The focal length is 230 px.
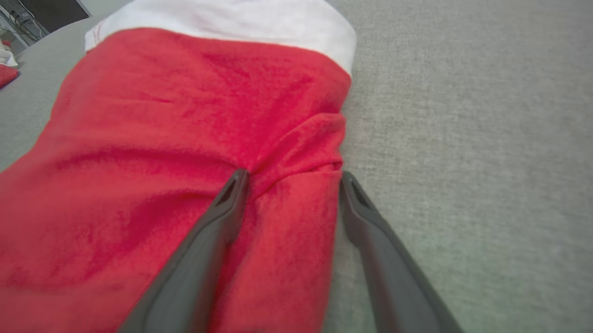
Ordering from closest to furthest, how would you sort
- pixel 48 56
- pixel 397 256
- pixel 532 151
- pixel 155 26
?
pixel 397 256 < pixel 532 151 < pixel 155 26 < pixel 48 56

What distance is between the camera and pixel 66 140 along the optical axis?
93 mm

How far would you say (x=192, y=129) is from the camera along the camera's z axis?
9.9cm

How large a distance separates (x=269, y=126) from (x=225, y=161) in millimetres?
25

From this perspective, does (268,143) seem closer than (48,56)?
Yes

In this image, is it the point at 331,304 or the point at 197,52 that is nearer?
the point at 331,304

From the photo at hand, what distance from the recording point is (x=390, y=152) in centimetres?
10.0

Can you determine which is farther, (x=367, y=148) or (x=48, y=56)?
(x=48, y=56)

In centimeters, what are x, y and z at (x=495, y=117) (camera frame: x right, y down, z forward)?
(9.2, -2.1, 10.0)

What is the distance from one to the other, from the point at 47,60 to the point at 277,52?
1.150ft

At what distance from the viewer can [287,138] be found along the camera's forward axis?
0.09 metres

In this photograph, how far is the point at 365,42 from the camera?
5.78 inches

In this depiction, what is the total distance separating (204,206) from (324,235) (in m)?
0.05

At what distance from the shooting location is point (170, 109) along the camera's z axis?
0.10 metres

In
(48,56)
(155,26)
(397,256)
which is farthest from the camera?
(48,56)

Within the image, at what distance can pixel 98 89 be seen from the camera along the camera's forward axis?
10.2cm

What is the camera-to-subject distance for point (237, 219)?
0.282 ft

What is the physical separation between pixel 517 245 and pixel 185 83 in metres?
0.15

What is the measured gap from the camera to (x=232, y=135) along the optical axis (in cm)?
10.0

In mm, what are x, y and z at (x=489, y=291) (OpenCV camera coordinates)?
(63, 41, 69)

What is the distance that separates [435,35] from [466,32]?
0.062 ft

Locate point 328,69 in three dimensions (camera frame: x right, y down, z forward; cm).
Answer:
(1.4, -4.1, 9.8)

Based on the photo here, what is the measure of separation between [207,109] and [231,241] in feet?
0.19
